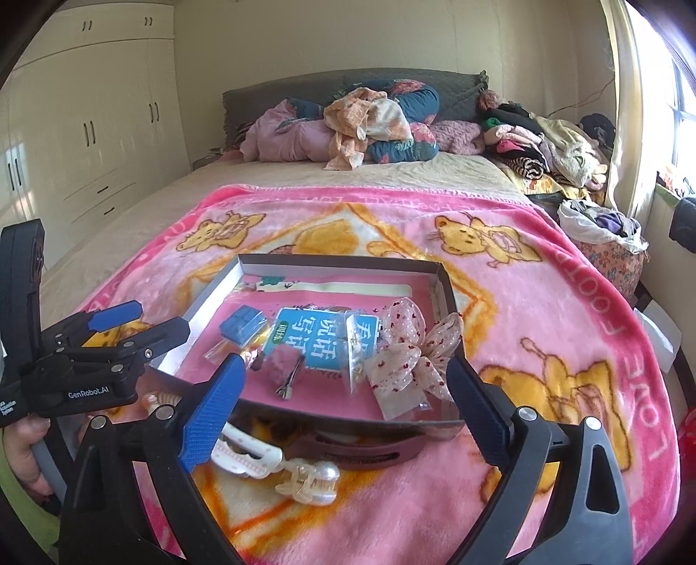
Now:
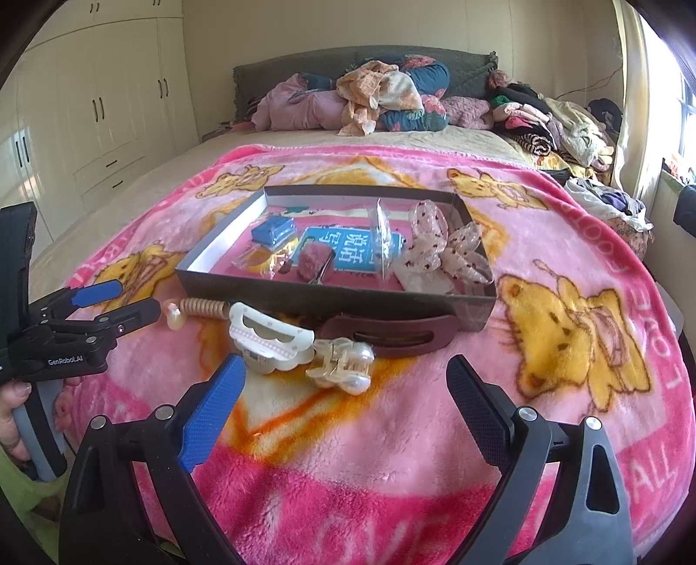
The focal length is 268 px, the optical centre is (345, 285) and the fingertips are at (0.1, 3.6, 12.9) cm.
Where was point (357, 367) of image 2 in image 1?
[322, 486]
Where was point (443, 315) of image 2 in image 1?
[410, 437]
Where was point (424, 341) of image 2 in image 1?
[390, 458]
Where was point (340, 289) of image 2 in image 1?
[307, 413]
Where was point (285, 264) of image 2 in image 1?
[257, 359]
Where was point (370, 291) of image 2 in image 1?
[336, 418]
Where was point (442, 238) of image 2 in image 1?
[416, 347]
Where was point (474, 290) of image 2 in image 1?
[446, 406]
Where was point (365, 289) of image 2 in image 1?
[331, 415]
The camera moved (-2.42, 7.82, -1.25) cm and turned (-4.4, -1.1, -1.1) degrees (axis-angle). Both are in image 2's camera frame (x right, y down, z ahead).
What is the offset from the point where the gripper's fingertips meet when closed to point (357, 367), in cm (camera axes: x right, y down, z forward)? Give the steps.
Match in image 1: (322, 486)
Lens distortion: too large to triangulate
Estimated depth: about 17.6 cm
Right of the camera: about 0.8 cm
Down from the camera: about 5.6 cm
From the fingertips = (right, down, depth) - fingertips = (0.8, 5.6, 17.6) - (0.1, 3.6, 12.9) = (0.7, 2.0, 4.7) cm
Would closing now pinch that exact spot? no
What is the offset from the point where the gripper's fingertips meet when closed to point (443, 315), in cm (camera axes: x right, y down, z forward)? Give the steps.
Match in image 1: (410, 437)
Lens distortion: too large to triangulate
Estimated depth: about 19.7 cm
Right of the camera: about 7.6 cm
Down from the camera: about 2.4 cm
From the fingertips = (right, down, depth) - fingertips = (7.6, 2.4, 19.7) - (0.1, 3.6, 12.9) = (7.5, -1.2, 6.8) cm
Would closing now pinch that exact spot? no
